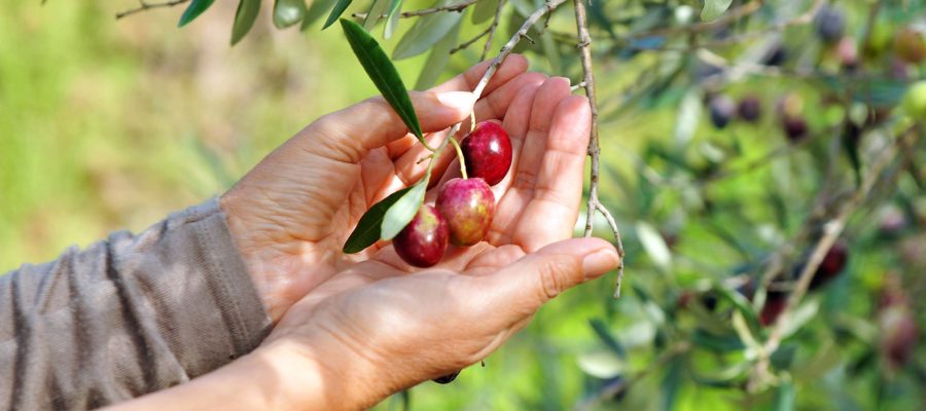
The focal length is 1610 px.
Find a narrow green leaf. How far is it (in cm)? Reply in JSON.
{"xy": [382, 74], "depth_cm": 56.1}
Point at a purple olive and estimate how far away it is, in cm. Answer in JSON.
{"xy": [466, 210], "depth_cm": 58.3}
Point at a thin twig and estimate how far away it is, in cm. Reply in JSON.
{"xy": [827, 244], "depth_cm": 74.8}
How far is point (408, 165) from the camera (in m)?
0.655
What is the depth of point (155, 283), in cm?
62.9
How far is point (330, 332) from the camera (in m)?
0.563
